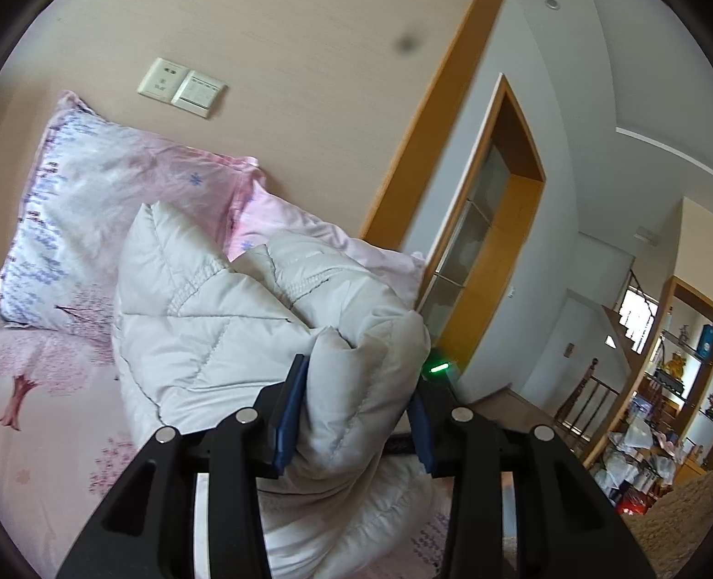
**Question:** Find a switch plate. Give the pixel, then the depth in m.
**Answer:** (183, 89), 0.37 metres

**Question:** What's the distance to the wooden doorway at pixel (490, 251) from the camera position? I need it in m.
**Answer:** 1.85

